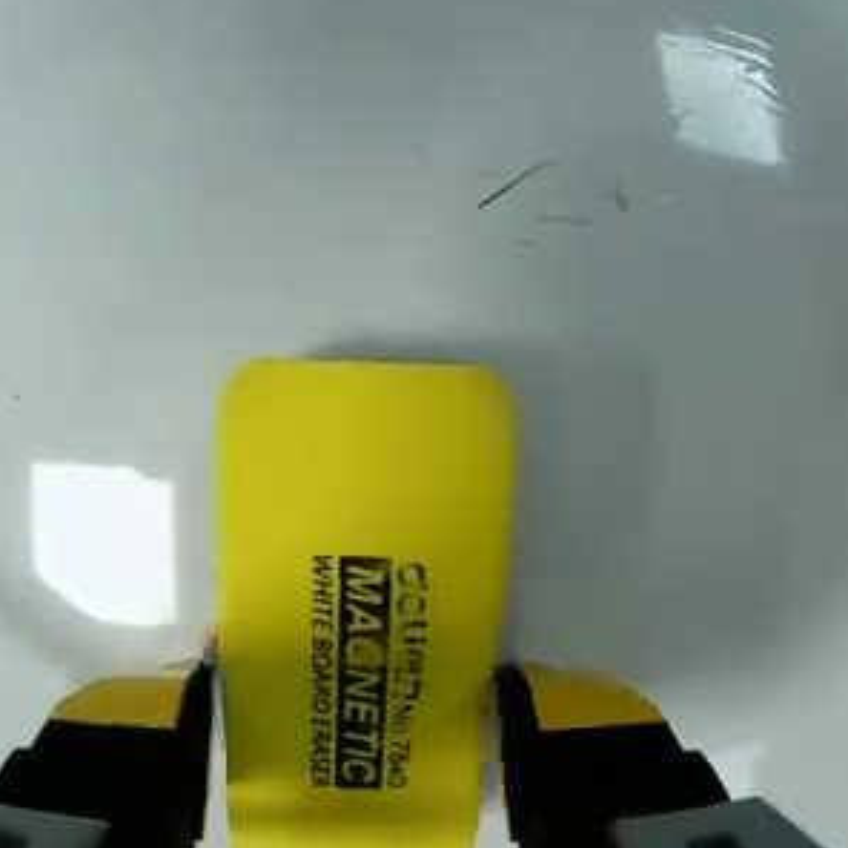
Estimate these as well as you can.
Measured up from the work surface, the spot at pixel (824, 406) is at 0cm.
